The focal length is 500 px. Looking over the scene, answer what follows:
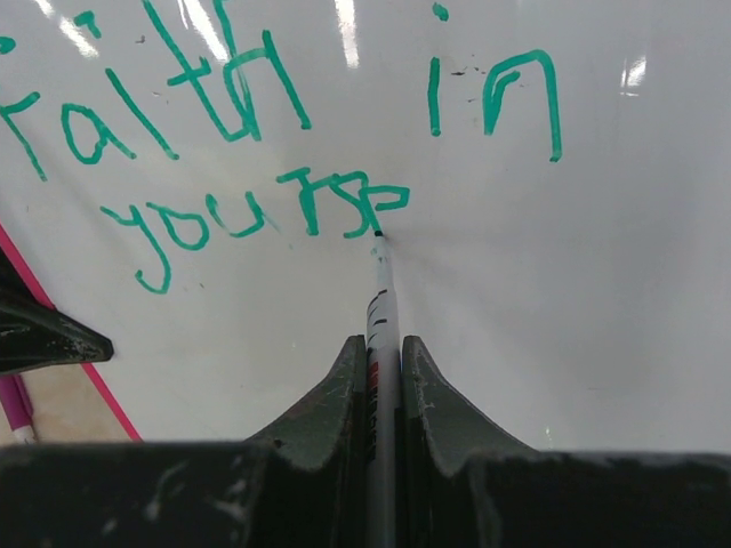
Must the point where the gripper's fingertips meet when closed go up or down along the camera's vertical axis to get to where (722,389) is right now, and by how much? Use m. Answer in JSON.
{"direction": "down", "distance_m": 0.030}

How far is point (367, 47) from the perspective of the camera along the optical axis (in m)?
0.149

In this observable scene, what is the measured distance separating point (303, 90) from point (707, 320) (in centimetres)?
17.6

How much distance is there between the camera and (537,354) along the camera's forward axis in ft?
0.697

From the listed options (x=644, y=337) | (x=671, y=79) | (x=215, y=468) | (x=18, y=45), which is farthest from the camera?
(x=644, y=337)

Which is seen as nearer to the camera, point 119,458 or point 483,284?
point 119,458

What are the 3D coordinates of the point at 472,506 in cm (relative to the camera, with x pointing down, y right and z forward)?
(1.5, 0.7, 3.1)

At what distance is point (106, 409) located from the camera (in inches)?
14.10

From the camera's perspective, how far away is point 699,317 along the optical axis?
18.5cm

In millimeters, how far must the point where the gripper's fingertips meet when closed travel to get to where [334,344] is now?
86

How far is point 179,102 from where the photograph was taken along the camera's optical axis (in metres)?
0.171

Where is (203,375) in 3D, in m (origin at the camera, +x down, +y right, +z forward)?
(0.052, -0.083, 0.261)

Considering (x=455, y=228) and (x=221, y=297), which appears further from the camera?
(x=221, y=297)

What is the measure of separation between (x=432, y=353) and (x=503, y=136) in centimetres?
10.5

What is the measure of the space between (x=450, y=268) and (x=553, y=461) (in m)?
0.163

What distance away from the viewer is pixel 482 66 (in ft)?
0.477

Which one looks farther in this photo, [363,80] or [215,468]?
[363,80]

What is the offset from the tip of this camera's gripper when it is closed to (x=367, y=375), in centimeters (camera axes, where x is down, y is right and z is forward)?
(-0.1, -0.7, -4.5)

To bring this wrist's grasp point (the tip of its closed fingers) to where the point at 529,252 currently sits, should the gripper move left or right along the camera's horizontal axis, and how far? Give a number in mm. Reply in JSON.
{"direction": "right", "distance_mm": 54}

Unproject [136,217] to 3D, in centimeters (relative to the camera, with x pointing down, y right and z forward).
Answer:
(-2.3, -9.2, 20.6)

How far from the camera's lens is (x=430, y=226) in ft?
0.601

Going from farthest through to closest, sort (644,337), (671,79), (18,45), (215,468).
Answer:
(644,337) → (18,45) → (671,79) → (215,468)

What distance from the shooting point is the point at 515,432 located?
248 mm

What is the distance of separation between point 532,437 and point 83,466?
25.0 cm

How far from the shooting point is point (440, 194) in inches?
6.86

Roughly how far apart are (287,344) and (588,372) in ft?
0.457
